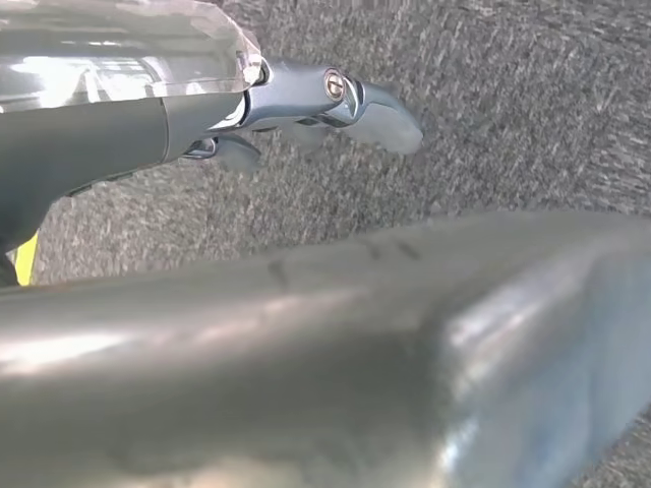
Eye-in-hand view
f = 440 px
- How far off is the spot at pixel column 334, row 177 from whoever took this picture? (in metres)
- 0.450 meters
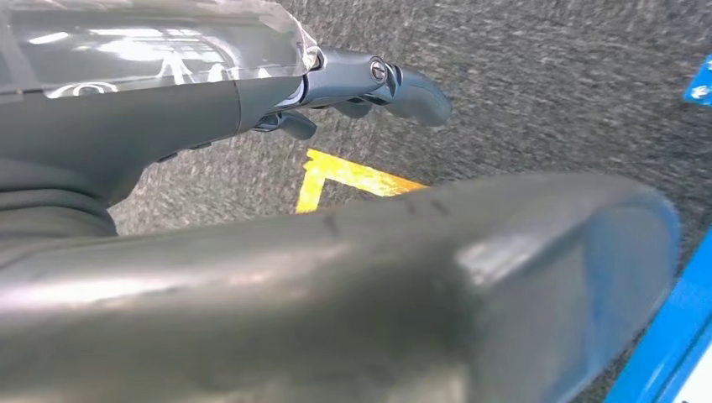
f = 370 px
- How far off is the spot at pixel column 667, row 107 from whoever took this picture? (in metres)
- 0.349 meters
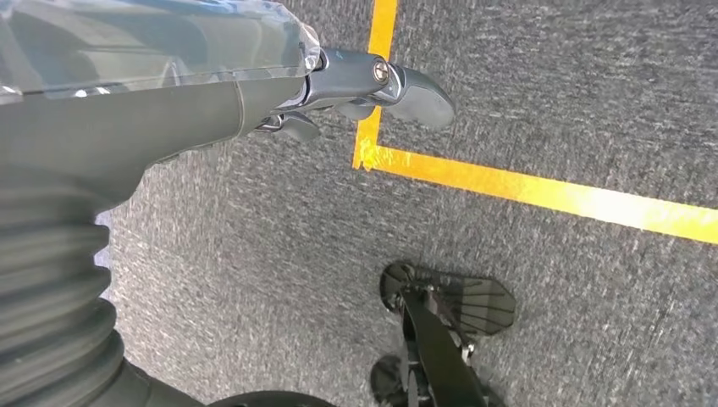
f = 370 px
- How far off is the spot at pixel column 680, row 235 from whoever took this picture? (in metres)
- 0.336 meters
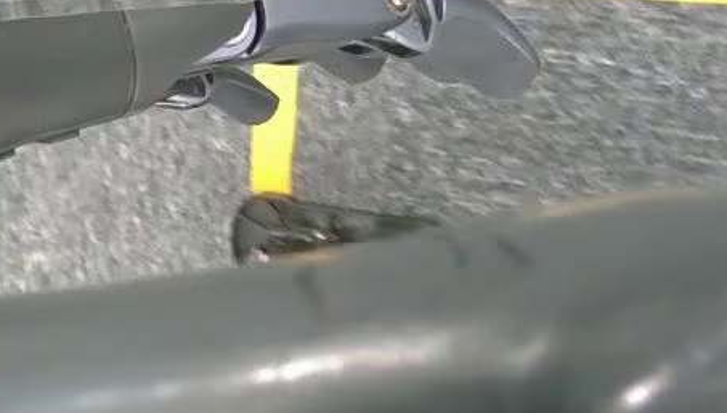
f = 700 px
- How far off is the spot at pixel column 650, row 49 from whoever took this picture? (in metres)
- 0.404 meters
